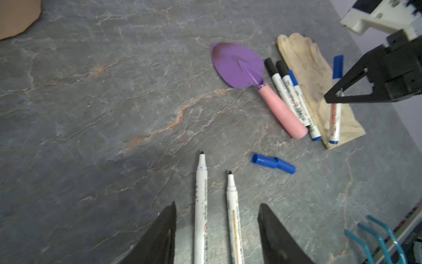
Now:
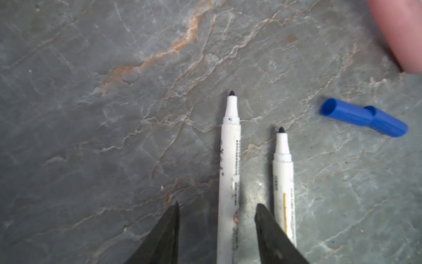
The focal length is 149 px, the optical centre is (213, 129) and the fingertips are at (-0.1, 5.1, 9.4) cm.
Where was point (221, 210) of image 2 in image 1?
[196, 224]
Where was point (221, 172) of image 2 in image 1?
[196, 199]
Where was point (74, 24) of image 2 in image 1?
[110, 114]
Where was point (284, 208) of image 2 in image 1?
[233, 219]
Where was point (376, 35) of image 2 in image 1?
[276, 119]
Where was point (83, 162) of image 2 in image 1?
[106, 199]
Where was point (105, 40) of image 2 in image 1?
[128, 122]
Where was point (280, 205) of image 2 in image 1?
[231, 218]
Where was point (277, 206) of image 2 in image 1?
[229, 219]
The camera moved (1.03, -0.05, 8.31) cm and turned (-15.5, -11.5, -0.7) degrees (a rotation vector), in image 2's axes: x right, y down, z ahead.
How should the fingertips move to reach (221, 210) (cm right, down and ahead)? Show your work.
Match in image 1: (196, 224)
Lens distortion: small, but non-square pixels can throw off triangulation
Depth by eye ≈ 9.7 cm
Right of the camera ≈ 0.5 cm
Down from the camera ≈ 4.9 cm
Offset = (right, down, depth) − fingertips = (0.5, 4.9, 9.7) − (-0.1, 5.1, 9.4) = (0.6, -0.2, 0.3) cm
Between the fingers? yes
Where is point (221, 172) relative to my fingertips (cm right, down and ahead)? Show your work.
Match in image 1: (196, 199)
Lens distortion: small, but non-square pixels can throw off triangulation
Depth by eye ≈ 10.0 cm
Right of the camera ≈ 0.5 cm
Down from the camera ≈ 2.6 cm
Offset = (right, down, depth) − fingertips = (0.5, 2.6, 10.0) − (-0.1, 5.1, 9.4) = (0.6, -2.5, 0.6) cm
Between the fingers? no
